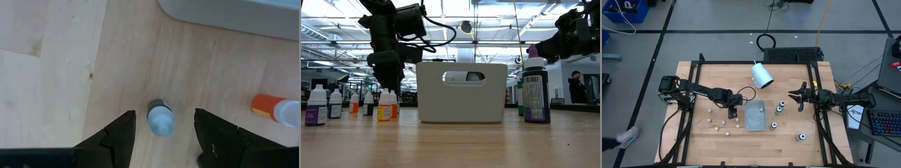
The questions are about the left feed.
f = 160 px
The depth of the orange-labelled bottle near (270, 107) is 11 centimeters.
The camera's distance to the point at (126, 35) comes out to 12 centimeters.
Taking depth into account, the orange-labelled bottle near (270, 107) and the point at (70, 34) are 16 centimeters apart.
The distance from the point at (126, 35) to the point at (70, 72) is 5 centimeters.
